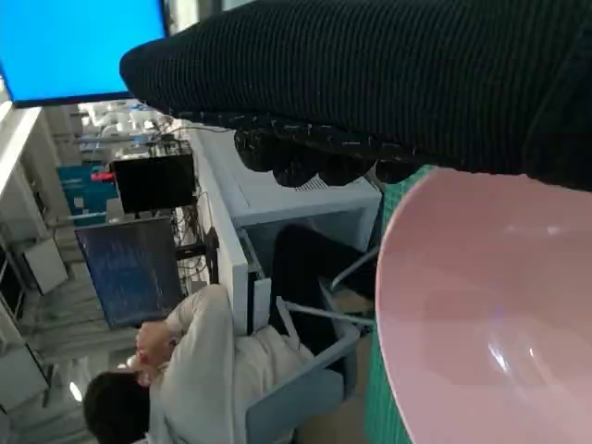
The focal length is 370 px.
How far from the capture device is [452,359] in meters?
0.184

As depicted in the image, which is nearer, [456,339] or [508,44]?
[508,44]

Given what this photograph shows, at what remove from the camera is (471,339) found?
184 millimetres

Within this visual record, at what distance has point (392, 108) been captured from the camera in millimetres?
61

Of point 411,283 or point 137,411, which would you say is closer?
point 411,283

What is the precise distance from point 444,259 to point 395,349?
0.175 feet

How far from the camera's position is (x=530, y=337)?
172 millimetres

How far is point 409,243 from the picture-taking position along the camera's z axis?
0.171 metres

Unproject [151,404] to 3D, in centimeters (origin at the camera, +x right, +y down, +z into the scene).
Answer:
(-40.2, 51.5, 103.6)

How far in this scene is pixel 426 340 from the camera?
0.613ft

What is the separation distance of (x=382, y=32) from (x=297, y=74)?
0.016 m

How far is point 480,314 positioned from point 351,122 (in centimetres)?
15.5

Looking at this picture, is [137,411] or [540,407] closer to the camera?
[540,407]

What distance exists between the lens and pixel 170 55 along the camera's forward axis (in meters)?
0.076

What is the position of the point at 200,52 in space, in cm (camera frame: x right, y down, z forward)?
(-1.9, -3.3, 7.3)

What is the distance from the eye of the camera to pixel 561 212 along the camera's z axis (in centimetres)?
14.4
